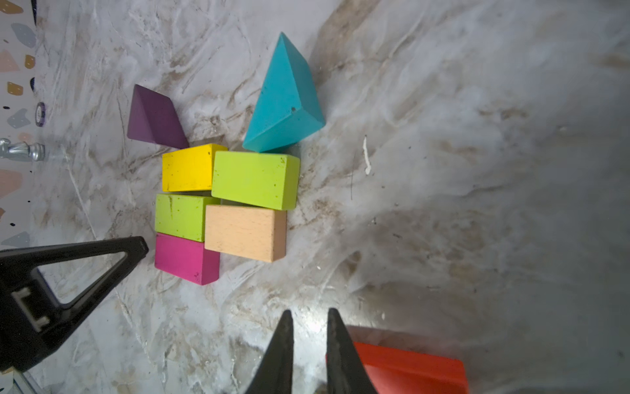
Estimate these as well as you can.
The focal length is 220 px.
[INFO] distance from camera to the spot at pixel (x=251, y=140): 118 millimeters
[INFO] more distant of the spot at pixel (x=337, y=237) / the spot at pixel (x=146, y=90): the spot at pixel (x=146, y=90)
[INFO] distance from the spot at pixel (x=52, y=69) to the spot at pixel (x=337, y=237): 543 millimeters
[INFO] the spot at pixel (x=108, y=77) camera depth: 265 millimeters
